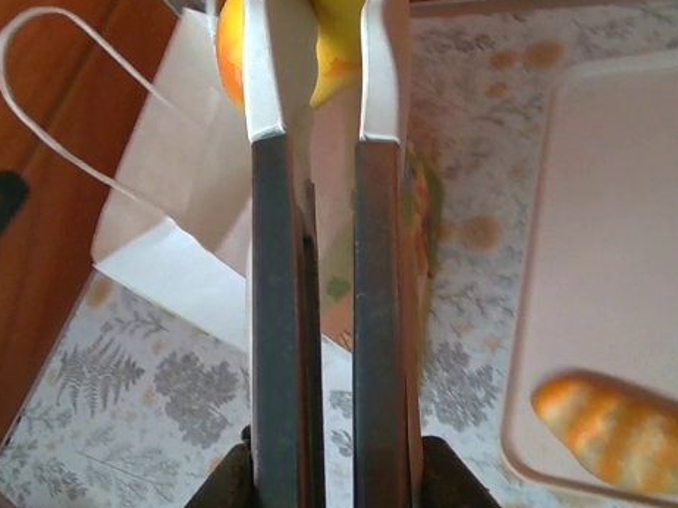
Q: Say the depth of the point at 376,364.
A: 0.080 m from the camera.
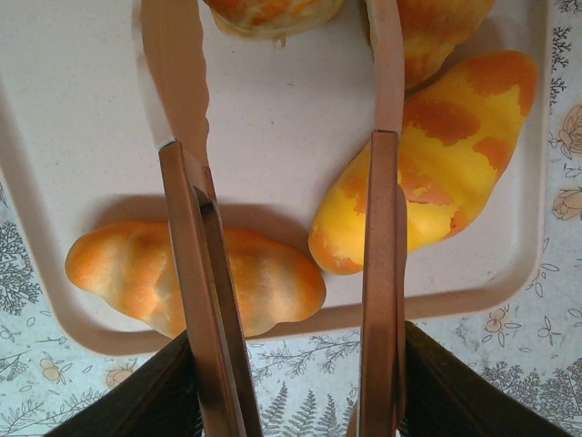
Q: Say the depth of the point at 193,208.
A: 0.082 m from the camera.
